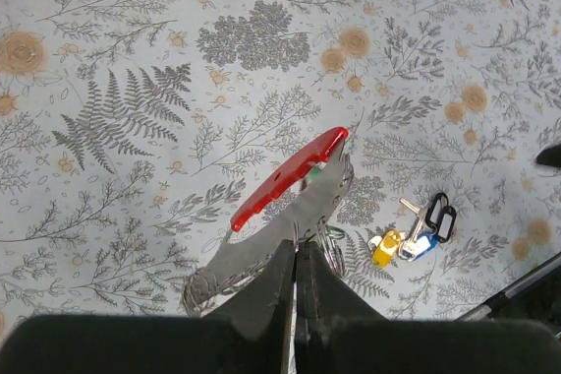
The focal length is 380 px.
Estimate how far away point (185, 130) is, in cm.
41.2
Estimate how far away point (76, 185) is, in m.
0.379
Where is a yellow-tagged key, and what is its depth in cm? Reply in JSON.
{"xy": [383, 253], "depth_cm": 44.8}
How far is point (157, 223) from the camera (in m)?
0.394
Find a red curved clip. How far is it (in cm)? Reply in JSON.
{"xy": [317, 152], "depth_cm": 19.2}
